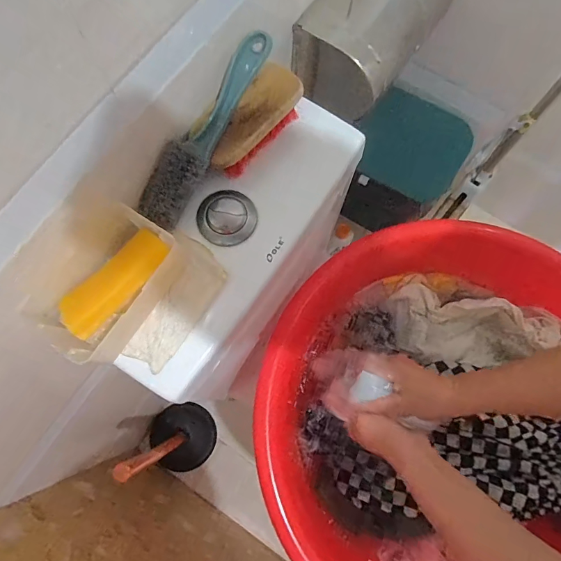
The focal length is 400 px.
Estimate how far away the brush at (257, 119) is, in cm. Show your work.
Edge pixels: (291, 71), (226, 173)
Real span parallel to the image plane ≈ 12.1 cm
Apparent span = sqrt((291 - 226)^2 + (173 - 71)^2) = 121 px
Depth = focal length * real span / apparent span = 400 * 12.1 / 121 = 40.0 cm
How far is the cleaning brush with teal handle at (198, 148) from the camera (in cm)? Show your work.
Edge pixels: (257, 30), (150, 221)
Real span parallel to the image plane ≈ 20.1 cm
Apparent span = sqrt((257 - 150)^2 + (221 - 30)^2) = 219 px
Depth = focal length * real span / apparent span = 400 * 20.1 / 219 = 36.7 cm
